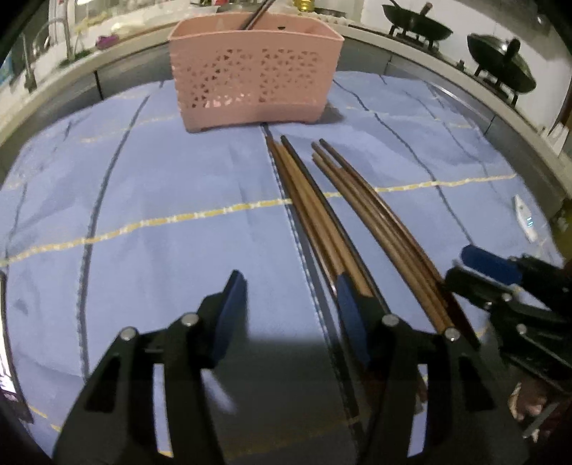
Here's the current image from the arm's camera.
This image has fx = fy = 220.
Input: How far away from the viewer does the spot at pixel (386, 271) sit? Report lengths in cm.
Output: 14 centimeters
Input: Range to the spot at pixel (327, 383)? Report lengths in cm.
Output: 10 centimeters
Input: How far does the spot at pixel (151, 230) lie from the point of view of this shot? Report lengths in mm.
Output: 133 millimeters
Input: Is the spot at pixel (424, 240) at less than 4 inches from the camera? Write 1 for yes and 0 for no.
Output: 0
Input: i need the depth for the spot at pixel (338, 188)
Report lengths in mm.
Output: 174 millimeters
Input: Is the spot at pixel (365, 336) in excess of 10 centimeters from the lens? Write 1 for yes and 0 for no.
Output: 0
